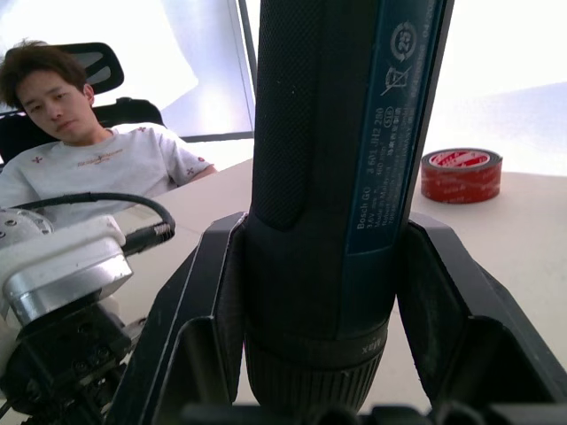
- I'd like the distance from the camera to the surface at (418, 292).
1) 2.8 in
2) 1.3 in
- 1) 2.8 in
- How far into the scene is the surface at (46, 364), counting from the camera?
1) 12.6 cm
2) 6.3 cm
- 1) 12.6 cm
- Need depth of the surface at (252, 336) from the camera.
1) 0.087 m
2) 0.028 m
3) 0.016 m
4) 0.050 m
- 1) 0.087 m
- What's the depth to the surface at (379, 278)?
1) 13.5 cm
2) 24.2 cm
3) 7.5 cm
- 3) 7.5 cm
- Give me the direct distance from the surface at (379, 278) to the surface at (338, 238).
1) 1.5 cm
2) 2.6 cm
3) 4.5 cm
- 1) 1.5 cm
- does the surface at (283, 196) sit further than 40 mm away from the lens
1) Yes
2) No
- 1) Yes
